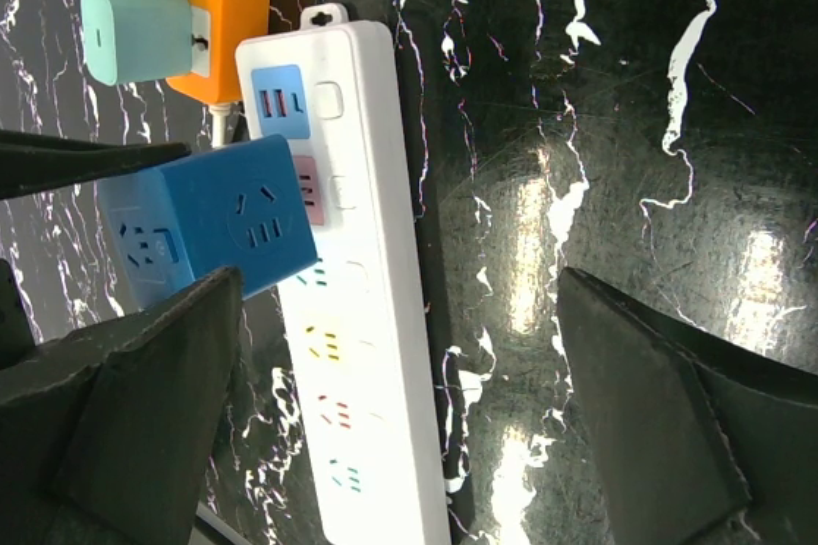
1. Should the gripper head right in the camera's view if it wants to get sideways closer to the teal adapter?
no
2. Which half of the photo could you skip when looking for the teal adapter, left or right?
right
